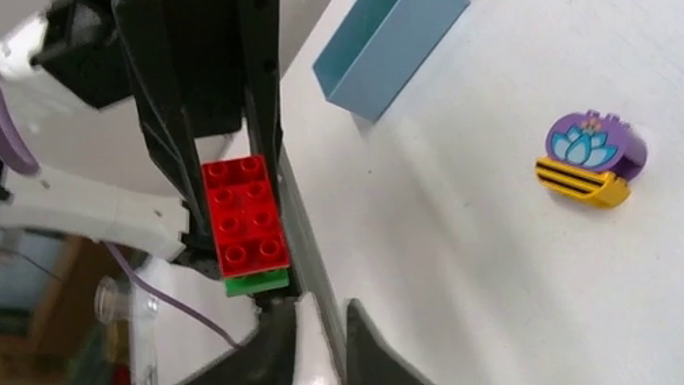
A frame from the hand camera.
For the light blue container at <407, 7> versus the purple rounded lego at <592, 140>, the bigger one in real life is the light blue container.
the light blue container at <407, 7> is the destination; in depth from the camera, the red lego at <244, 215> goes farther
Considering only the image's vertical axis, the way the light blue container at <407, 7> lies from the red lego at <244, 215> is up.
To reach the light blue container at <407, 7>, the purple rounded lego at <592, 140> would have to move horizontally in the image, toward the left.
